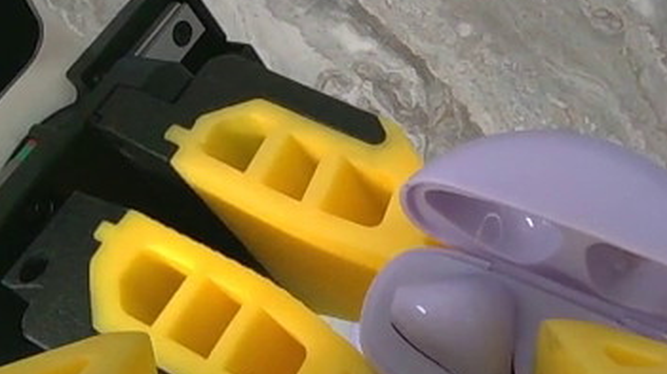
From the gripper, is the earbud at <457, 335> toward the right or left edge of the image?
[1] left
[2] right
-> [2]
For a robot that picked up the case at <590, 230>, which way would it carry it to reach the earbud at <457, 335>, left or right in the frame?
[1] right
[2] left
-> [2]
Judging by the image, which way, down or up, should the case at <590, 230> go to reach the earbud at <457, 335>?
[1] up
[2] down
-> [2]
